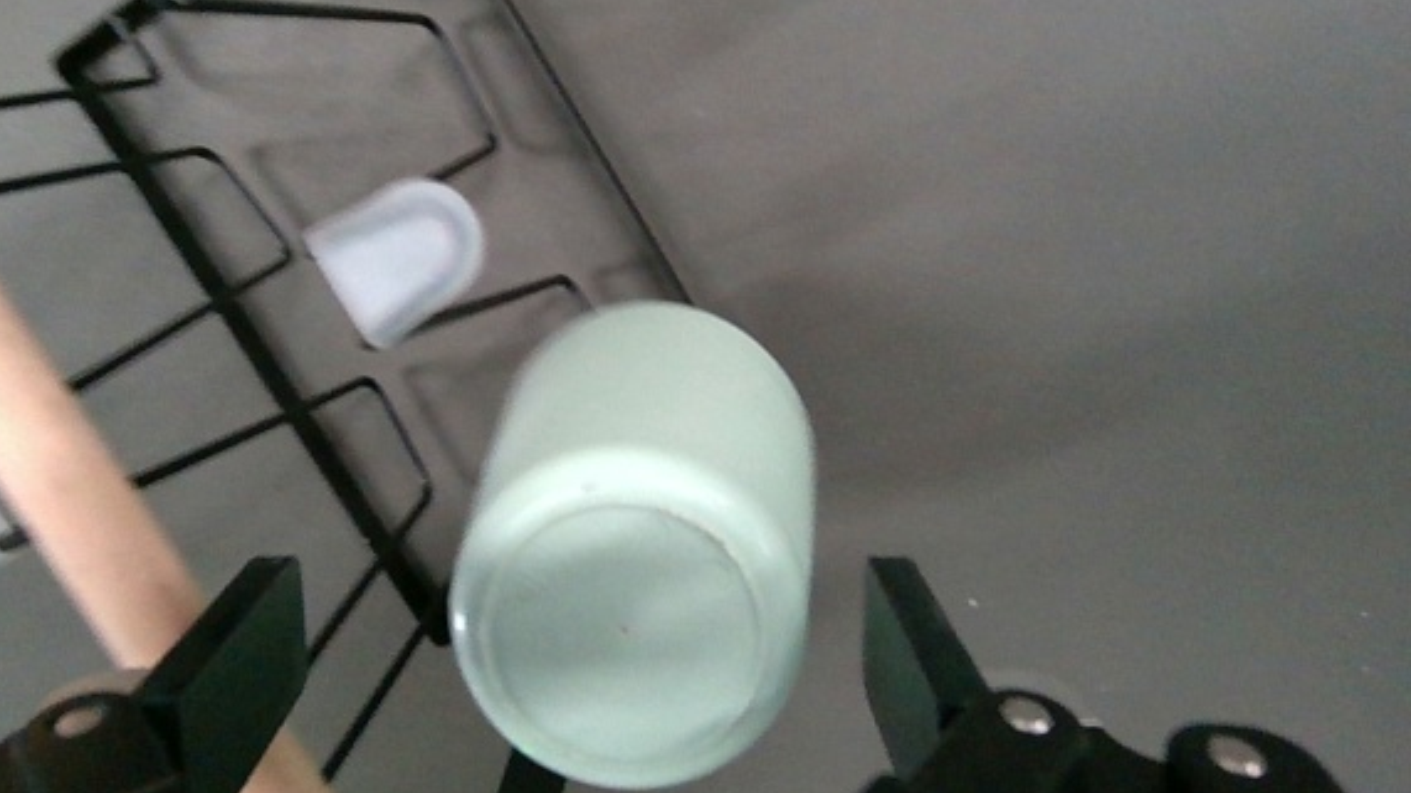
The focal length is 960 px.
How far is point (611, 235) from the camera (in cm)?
29.9
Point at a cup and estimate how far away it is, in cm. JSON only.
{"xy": [633, 549], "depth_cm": 14.7}
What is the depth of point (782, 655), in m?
0.152
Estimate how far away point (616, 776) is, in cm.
15.5
